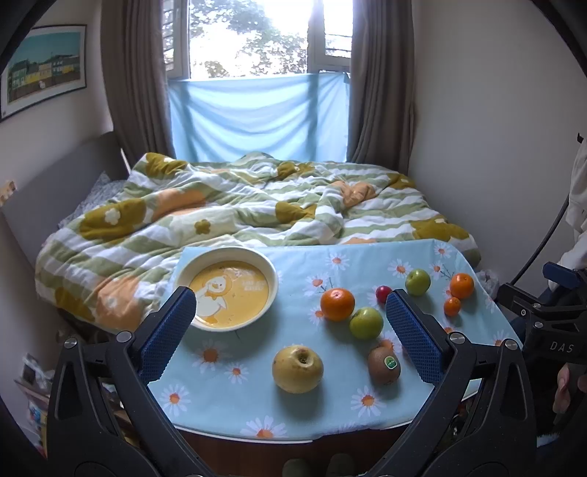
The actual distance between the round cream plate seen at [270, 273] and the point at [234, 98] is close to 1.42 meters.
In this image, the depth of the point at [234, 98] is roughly 1.38 meters.
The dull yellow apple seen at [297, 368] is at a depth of 0.24 meters.
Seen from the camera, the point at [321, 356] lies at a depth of 0.31 meters.
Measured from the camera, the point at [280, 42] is 1.18 meters away.
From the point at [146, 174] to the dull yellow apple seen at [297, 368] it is 1.18 meters.
